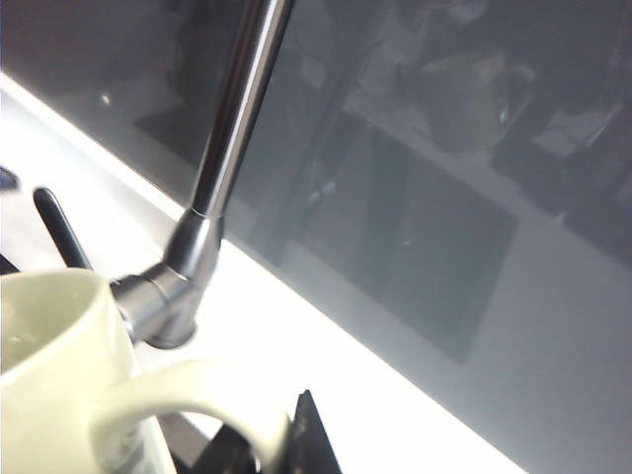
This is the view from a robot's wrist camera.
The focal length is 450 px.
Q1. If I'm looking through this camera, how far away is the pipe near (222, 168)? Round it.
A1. Approx. 28 cm

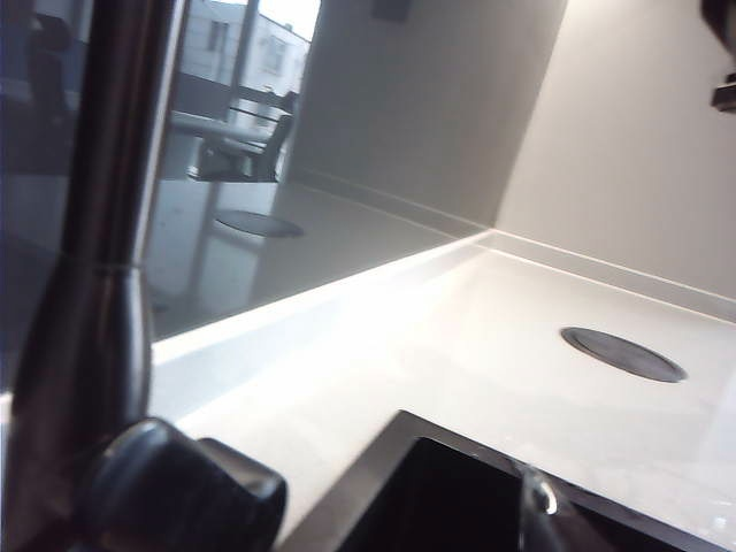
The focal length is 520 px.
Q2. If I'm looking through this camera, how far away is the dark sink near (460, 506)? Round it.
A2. Approx. 37 cm

